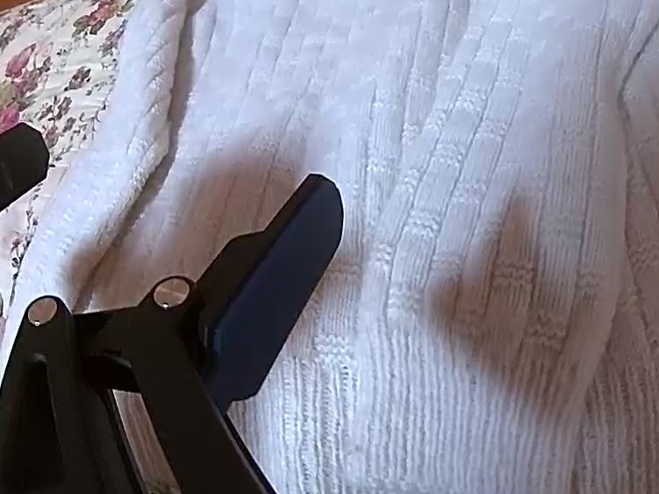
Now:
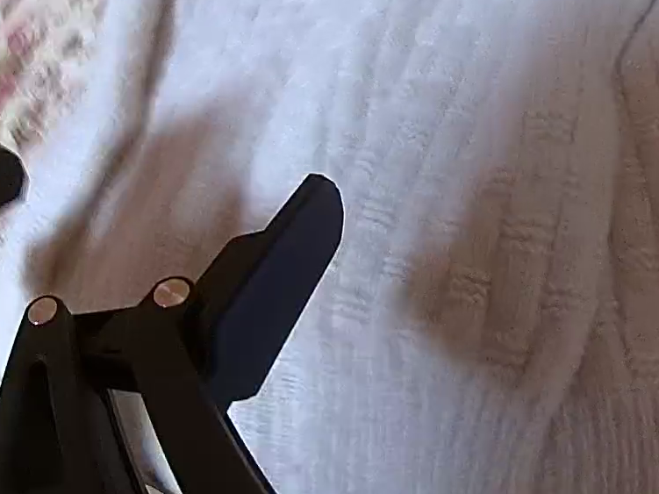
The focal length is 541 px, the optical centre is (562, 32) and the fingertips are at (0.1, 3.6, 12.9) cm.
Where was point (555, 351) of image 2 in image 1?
[589, 326]
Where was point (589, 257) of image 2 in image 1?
[612, 248]
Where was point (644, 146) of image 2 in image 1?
[647, 160]
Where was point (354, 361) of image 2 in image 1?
[410, 347]
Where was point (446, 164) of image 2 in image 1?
[481, 177]
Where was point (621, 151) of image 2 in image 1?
[629, 164]
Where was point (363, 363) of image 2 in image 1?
[419, 348]
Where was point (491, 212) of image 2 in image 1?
[529, 212]
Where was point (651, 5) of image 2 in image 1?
[645, 44]
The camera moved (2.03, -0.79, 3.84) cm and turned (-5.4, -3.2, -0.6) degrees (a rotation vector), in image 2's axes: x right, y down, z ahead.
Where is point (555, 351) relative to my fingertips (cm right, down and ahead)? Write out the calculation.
Match in image 1: (589, 326)
Lens distortion: large, but it mostly cancels out here
Without the rotation = (589, 326) rotated by (5.4, 3.2, 0.6) degrees = (615, 264)
Disparity in y = 264 − 351 = -87 px
Pixels from centre = 264 − 32 = 232 px
Depth = (focal length × move down − pixels from centre × move ahead) / disparity = (541 × (-0.79) − 232 × 3.84) / (-87) = (-427.39 − 890.88) / (-87) = -1318.27 / (-87) = 15.2 cm
Right of the camera ≈ -0.3 cm
Down from the camera ≈ 10.3 cm
Offset = (right, down, depth) − fingertips = (-0.3, 10.3, 15.2) − (0.1, 3.6, 12.9) = (-0.4, 6.7, 2.3) cm
Between the fingers? no
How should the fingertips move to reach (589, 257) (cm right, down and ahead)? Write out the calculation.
Match in image 1: (612, 248)
Lens distortion: large, but it mostly cancels out here
Without the rotation = (612, 248) rotated by (5.4, 3.2, 0.6) degrees = (639, 193)
Disparity in y = 193 − 257 = -64 px
Pixels from centre = 193 − 32 = 161 px
Depth = (focal length × move down − pixels from centre × move ahead) / disparity = (541 × (-0.79) − 161 × 3.84) / (-64) = (-427.39 − 618.24) / (-64) = -1045.63 / (-64) = 16.3 cm
Right of the camera ≈ 0.8 cm
Down from the camera ≈ 7.2 cm
Offset = (right, down, depth) − fingertips = (0.8, 7.2, 16.3) − (0.1, 3.6, 12.9) = (0.7, 3.6, 3.4) cm
Between the fingers? no
